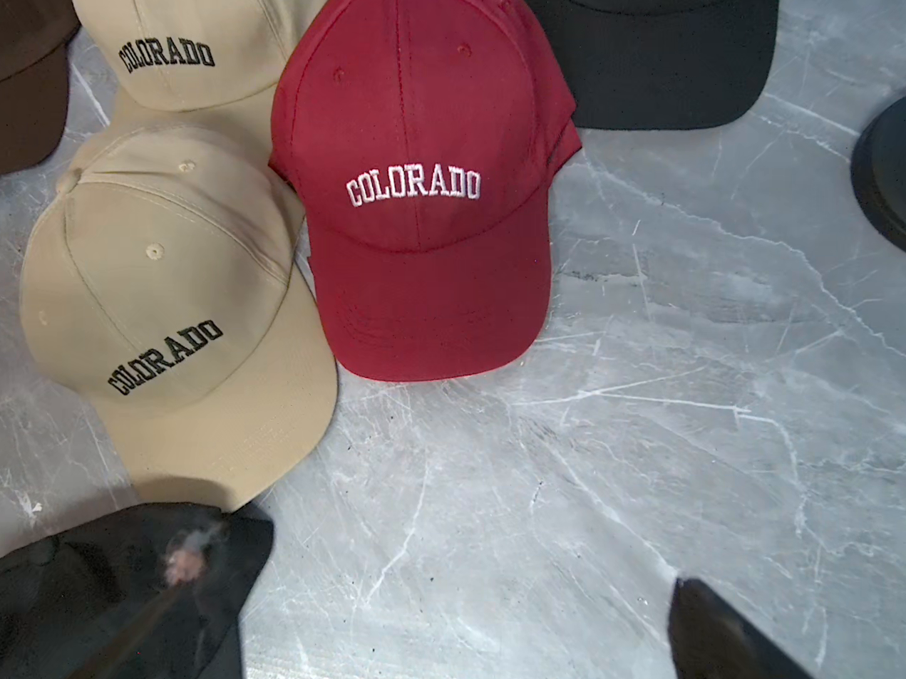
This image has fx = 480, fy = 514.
Taken left-right from the claw, the red cap @ x=423, y=102 is located 8 mm to the left.
The approach-axis offset between the TCP and the beige cap @ x=172, y=322 is 205 mm.
The arm's lateral step to align the jaws with the beige cap @ x=172, y=322 is 165 mm to the left.
Counting only the direction the gripper points, the red cap @ x=423, y=102 is ahead of the jaw tips by 221 mm.
